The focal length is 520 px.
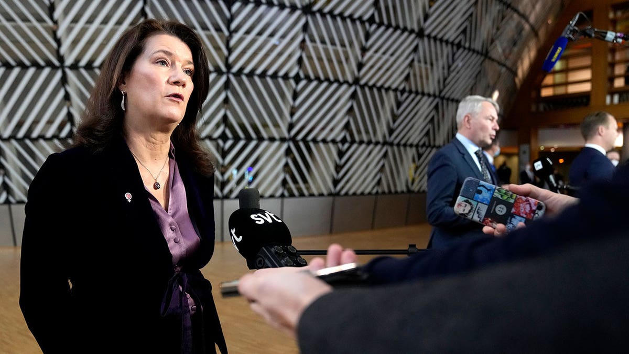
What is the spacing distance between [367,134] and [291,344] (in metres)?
9.11

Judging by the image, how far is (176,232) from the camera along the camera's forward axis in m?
1.91

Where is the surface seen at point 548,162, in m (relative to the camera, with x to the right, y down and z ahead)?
(1.90, -0.11, 4.21)

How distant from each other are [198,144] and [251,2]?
930 cm

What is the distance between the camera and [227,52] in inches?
431

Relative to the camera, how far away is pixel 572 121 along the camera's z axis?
69.0 feet

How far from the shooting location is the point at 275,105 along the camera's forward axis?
460 inches

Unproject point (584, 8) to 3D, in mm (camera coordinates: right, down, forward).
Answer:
(10489, -6564, 20172)

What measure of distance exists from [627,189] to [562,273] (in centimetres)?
16

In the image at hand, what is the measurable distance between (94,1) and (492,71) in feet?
40.2

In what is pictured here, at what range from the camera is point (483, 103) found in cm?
385

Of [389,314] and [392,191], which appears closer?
[389,314]

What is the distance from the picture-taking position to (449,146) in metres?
3.68

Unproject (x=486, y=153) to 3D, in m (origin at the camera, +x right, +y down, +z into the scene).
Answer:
(2.56, -0.35, 7.75)

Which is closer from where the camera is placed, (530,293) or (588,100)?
(530,293)

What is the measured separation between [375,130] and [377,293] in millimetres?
13004

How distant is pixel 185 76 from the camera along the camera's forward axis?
80.7 inches

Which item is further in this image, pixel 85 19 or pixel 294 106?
pixel 294 106

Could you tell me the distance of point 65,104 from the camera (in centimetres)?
1027

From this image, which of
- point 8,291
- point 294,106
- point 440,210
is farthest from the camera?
point 294,106

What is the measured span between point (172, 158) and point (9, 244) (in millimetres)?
10151

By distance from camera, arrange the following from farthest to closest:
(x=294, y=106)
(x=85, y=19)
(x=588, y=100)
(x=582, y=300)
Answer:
(x=588, y=100)
(x=294, y=106)
(x=85, y=19)
(x=582, y=300)

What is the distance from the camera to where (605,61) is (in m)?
19.6
